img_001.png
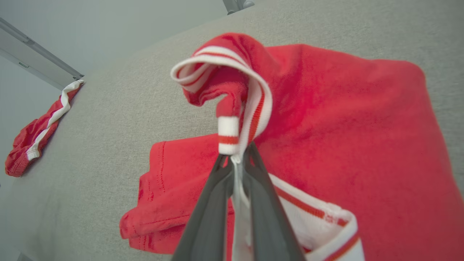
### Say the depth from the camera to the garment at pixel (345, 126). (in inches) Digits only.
6

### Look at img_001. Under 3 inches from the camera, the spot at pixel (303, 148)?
No.

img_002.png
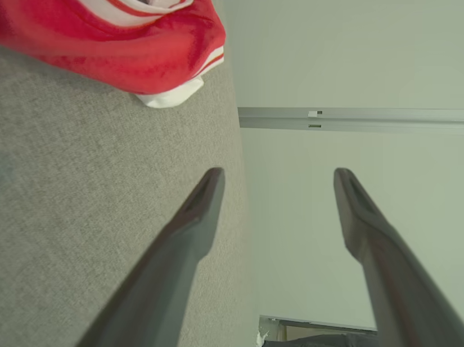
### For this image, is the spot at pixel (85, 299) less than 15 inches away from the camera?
Yes.

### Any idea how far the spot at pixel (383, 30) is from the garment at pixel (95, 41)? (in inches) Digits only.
24

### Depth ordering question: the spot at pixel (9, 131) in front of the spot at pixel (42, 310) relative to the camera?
Yes.

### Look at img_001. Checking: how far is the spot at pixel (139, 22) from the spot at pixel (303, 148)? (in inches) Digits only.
29

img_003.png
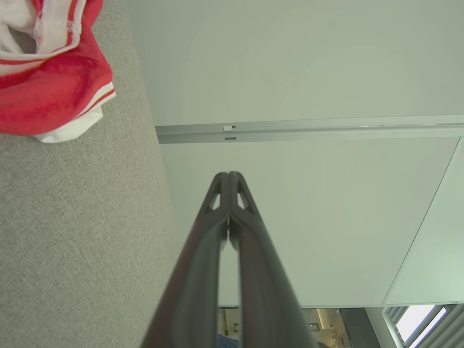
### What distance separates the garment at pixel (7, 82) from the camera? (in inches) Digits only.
4

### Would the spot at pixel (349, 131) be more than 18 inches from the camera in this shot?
Yes.

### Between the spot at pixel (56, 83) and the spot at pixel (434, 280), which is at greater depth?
spot at pixel (434, 280)

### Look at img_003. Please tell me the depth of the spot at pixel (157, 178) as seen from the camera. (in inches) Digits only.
15

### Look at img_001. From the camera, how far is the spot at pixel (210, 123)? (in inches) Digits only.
8

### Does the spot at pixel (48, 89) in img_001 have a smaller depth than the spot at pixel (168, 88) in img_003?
No.

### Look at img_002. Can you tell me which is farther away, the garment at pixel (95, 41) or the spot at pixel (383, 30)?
spot at pixel (383, 30)

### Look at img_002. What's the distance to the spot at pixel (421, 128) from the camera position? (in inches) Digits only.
24

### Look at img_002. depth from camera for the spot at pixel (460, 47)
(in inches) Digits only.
20

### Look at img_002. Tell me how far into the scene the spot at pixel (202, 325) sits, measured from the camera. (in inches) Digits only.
12

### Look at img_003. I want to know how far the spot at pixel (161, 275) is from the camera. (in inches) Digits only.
15

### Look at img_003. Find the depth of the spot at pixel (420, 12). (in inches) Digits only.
21

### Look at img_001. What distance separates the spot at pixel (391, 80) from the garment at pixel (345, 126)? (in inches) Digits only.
2

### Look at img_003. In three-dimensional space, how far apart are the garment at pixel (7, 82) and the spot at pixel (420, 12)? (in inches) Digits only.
30

